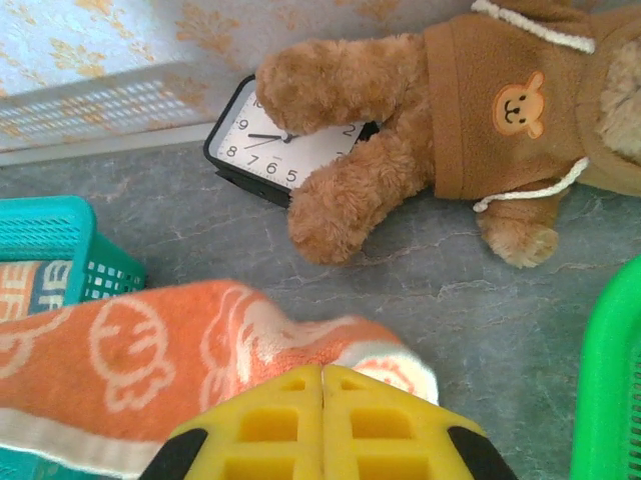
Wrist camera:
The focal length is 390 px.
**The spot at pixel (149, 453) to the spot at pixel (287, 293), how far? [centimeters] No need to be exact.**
About 19 centimeters

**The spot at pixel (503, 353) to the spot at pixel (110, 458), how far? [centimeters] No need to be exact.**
About 24 centimeters

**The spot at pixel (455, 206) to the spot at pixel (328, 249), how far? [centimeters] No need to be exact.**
About 12 centimeters

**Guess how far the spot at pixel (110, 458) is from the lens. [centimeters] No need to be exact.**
About 16 centimeters

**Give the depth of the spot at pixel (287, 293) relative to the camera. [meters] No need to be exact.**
About 0.34 meters

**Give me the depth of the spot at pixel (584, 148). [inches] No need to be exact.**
About 9 inches

